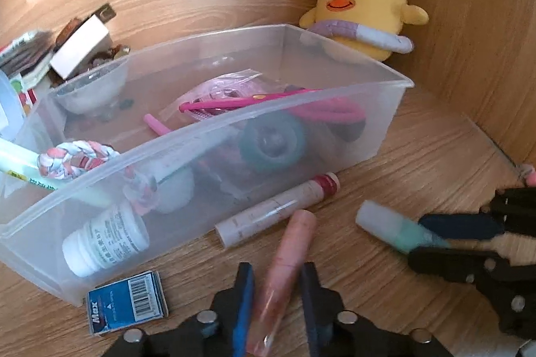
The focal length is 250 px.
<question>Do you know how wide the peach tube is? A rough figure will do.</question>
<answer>I'd say 15 millimeters.</answer>
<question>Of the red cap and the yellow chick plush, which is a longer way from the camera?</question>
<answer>The yellow chick plush is deeper.</answer>
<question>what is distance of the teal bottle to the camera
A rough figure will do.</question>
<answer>Roughly 131 millimeters from the viewpoint.</answer>
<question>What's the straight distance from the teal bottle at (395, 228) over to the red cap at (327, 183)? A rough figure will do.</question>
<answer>It comes to 51 millimeters.</answer>
